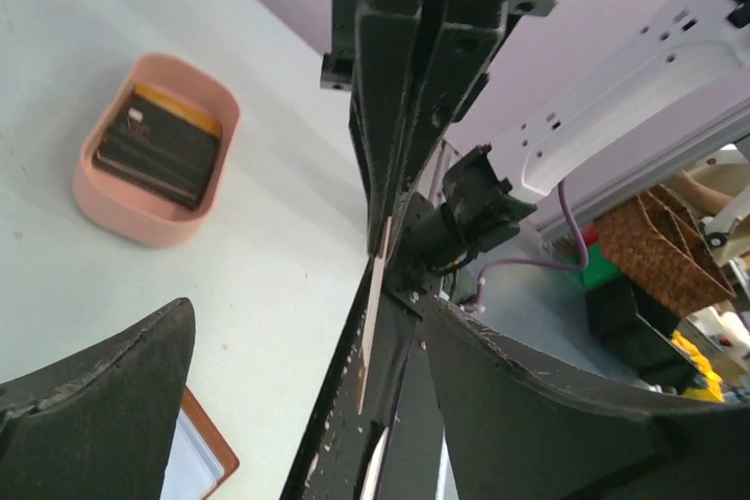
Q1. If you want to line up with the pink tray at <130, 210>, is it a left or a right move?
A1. left

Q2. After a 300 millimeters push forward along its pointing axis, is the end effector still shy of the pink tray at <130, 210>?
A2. No.

